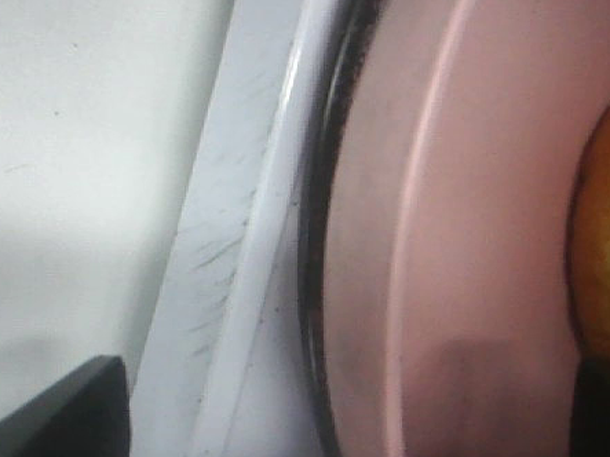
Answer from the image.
Input: Compare the depth of point <24, 379> and point <327, 97>. Which is farther?
Output: Point <24, 379> is the farther one.
Input: Compare the depth of point <554, 253> and point <251, 145>. Which is farther?
Output: Point <554, 253> is the farther one.
Input: Compare the depth of point <215, 303> and point <499, 218>. Which is farther?
Output: Point <499, 218> is the farther one.
Input: Point <558, 234> is how far from the camera?
Output: It's 18.0 centimeters away.
Input: What's the 3D distance point <24, 379> to point <554, 253>?
Output: The distance is about 13.4 centimeters.
Input: How far apart are point <327, 97> and point <558, 234> in real space, point to point?
Output: They're about 8.3 centimeters apart.
